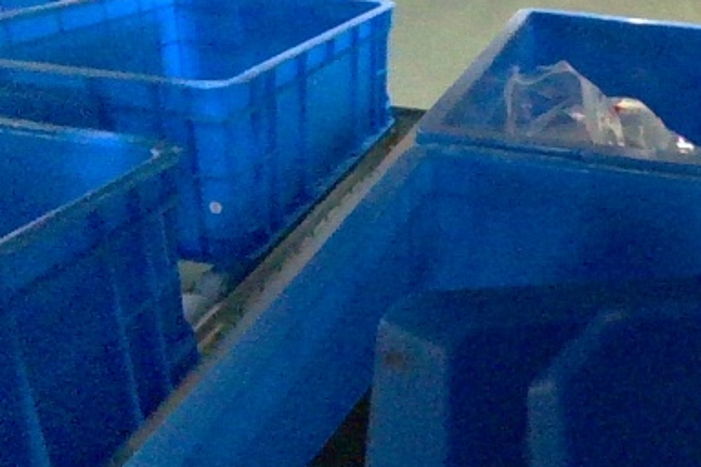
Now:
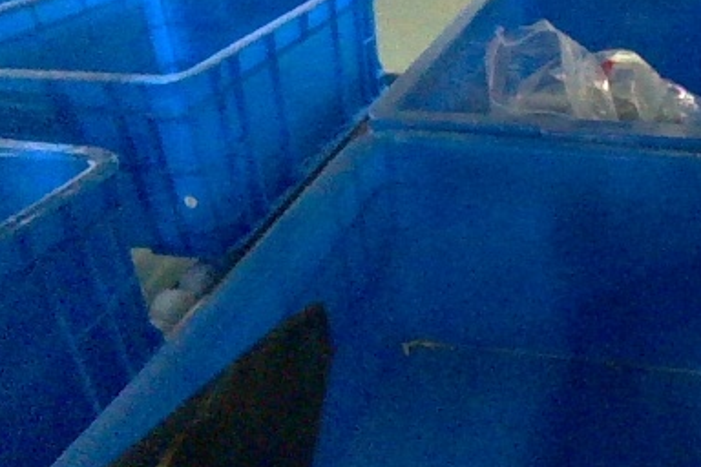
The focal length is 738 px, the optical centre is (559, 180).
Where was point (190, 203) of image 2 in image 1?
[215, 209]
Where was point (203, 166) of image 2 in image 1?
[232, 174]
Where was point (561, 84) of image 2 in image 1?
[577, 123]
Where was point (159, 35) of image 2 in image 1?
[170, 52]
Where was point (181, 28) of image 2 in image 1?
[192, 47]
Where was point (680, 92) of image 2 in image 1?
[679, 140]
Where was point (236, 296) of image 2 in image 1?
[319, 274]
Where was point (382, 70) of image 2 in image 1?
[389, 102]
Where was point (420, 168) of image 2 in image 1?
[465, 181]
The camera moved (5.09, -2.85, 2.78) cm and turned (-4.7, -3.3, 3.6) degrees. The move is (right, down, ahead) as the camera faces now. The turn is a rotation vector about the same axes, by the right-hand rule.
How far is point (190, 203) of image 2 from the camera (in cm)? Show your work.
Match in image 1: (215, 209)
Lens distortion: small
With the camera's turn undone = (215, 209) rotated by (4.7, 3.3, -3.6) degrees = (266, 168)
Parallax in x = 266 − 190 = 76 px
Pixels from centre = 266 − 559 = -293 px
Depth = (focal length × move right − pixels from centre × move ahead) / parallax = (738 × 5.09 − (-293) × 2.78) / 76 = (3756.42 − (-814.54)) / 76 = 4570.96 / 76 = 60.1 cm
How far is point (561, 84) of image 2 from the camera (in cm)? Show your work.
Match in image 1: (577, 123)
Lens distortion: small
With the camera's turn undone = (577, 123) rotated by (4.7, 3.3, -3.6) degrees = (614, 59)
Parallax in x = 614 − 561 = 53 px
Pixels from centre = 614 − 559 = 55 px
Depth = (focal length × move right − pixels from centre × move ahead) / parallax = (738 × 5.09 − 55 × 2.78) / 53 = (3756.42 − 152.9) / 53 = 3603.52 / 53 = 68.0 cm
